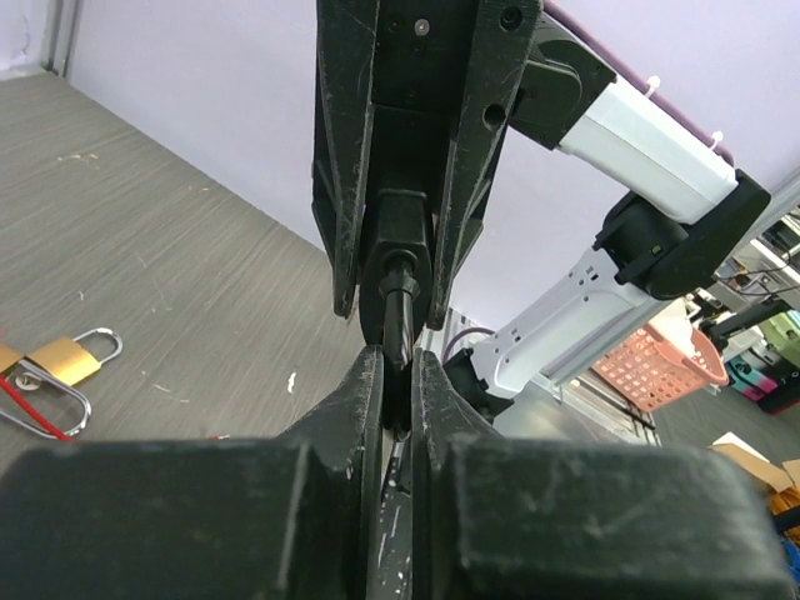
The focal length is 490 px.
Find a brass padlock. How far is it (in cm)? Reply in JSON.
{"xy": [65, 359], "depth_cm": 45.1}
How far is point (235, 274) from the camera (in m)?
0.672
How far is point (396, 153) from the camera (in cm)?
21.3
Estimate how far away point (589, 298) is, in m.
0.480
